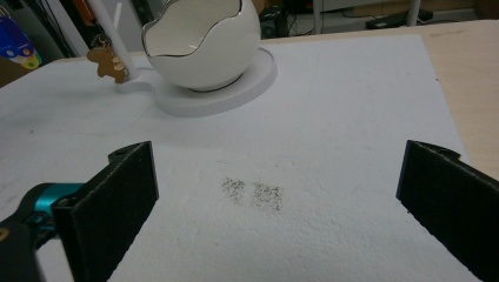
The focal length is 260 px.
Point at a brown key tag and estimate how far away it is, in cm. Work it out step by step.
Location: (111, 67)
Edges: (98, 68), (116, 56)
Size in pixels = sqrt((116 - 98)^2 + (68 - 56)^2) = 22 px
Actual size: about 3.1 cm
Distance = focal length * actual size / size in pixels = 260 * 3.1 / 22 = 36.6 cm
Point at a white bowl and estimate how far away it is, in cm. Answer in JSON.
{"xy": [208, 42], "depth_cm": 24.3}
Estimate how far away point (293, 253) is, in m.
0.153
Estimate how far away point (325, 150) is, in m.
0.211
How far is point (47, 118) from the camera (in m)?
0.379
